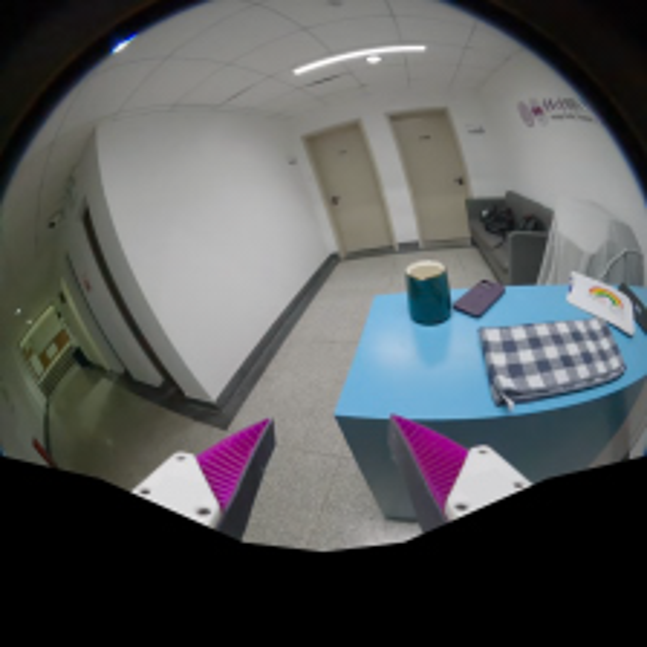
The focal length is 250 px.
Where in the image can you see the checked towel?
[550,356]

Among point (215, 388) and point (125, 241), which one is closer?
point (125, 241)

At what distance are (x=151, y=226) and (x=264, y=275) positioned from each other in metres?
1.297

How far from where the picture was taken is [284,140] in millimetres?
2933

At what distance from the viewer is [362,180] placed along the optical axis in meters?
3.396

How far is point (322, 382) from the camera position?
1803mm

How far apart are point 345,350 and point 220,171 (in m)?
1.985

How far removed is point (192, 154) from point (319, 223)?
8.142 feet

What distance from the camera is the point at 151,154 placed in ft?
3.870

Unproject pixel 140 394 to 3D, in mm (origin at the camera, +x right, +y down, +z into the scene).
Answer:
(-2141, 833, 2264)

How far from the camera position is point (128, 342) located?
1.883 metres

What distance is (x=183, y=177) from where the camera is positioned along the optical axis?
4.960 feet

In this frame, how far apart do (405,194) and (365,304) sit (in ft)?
6.249

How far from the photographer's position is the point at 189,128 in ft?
4.738

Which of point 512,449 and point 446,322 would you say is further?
point 446,322

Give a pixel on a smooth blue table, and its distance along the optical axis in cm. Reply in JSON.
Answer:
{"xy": [405, 365], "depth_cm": 46.1}

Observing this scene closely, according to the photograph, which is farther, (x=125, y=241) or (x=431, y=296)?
(x=125, y=241)

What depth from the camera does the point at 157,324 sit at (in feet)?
4.670

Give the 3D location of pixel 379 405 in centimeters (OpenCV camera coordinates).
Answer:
(9.4, 13.9, 40.3)
